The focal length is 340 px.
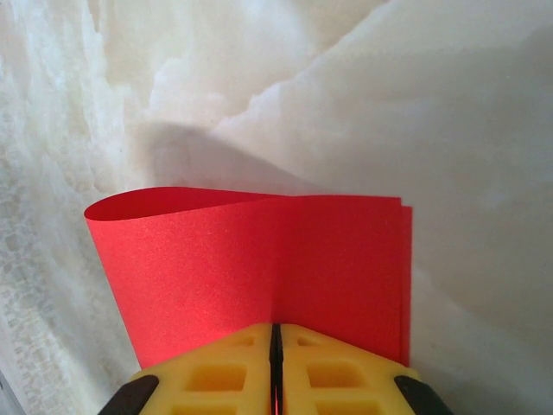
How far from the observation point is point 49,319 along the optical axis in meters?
0.27

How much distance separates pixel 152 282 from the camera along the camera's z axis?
104 millimetres

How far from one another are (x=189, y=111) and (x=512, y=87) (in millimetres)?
77

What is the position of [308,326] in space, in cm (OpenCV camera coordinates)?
(0.8, 2.8, 8.3)

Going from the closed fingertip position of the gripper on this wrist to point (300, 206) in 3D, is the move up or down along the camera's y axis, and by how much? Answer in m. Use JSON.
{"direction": "up", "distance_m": 0.036}

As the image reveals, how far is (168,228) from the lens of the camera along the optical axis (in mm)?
96

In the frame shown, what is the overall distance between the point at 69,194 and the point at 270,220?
0.14 metres

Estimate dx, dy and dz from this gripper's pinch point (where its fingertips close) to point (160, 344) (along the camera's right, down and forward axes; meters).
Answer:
(-0.040, 0.010, 0.021)

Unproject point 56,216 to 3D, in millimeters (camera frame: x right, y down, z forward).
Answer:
(-128, 3, 195)

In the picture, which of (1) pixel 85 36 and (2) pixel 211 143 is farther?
(1) pixel 85 36

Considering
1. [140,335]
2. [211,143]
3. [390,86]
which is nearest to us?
[390,86]

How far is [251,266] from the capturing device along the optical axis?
0.09 m

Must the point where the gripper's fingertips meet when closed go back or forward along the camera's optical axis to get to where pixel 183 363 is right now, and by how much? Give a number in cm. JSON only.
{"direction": "back", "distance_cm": 2.4}

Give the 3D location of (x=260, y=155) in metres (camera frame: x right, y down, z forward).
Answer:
(-0.004, -0.014, 0.084)

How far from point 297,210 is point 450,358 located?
0.139ft

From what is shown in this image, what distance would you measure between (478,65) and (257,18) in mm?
47

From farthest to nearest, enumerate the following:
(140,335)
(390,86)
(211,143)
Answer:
(140,335)
(211,143)
(390,86)

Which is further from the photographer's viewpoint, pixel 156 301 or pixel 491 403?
pixel 156 301

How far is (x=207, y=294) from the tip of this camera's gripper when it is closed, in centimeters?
2.4

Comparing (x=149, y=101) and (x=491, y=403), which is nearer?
(x=491, y=403)

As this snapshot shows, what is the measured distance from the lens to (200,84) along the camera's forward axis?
9.2cm

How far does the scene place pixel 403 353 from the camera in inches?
2.76

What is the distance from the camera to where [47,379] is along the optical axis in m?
0.33

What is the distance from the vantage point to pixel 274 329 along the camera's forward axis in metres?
0.09

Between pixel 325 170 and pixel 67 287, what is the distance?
0.686 feet

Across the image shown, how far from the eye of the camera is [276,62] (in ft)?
0.24

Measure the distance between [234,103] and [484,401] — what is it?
3.25 inches
